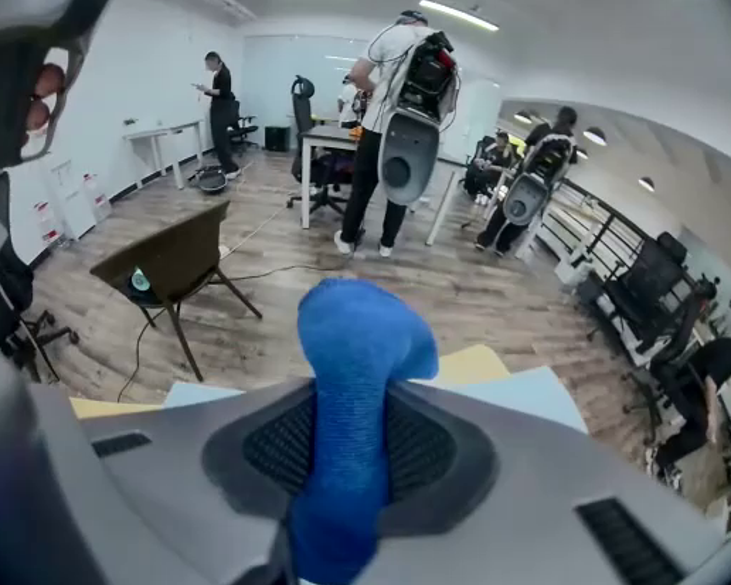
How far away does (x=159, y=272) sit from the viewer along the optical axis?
0.467 m

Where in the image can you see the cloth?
(356, 332)

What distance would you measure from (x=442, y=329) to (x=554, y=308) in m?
1.323

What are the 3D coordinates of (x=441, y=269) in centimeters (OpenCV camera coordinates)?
(61.5, -17.7, 167.2)

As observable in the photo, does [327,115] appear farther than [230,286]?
Yes

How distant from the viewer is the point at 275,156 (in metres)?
3.335

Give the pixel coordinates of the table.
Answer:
(488, 366)

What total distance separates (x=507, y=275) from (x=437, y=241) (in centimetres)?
75.6

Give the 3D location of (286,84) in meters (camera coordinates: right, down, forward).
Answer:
(-1.570, -4.168, 2.979)

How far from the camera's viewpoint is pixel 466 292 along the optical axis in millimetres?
1536

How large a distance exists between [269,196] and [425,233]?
174.4 cm

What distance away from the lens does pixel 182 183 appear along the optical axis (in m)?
1.938

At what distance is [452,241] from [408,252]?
633 mm

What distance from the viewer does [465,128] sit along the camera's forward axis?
3585 mm

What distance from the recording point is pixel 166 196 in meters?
1.800

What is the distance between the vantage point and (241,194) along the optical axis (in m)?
2.028

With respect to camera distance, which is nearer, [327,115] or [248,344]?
[248,344]

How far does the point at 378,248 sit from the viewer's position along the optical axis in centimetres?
172.5
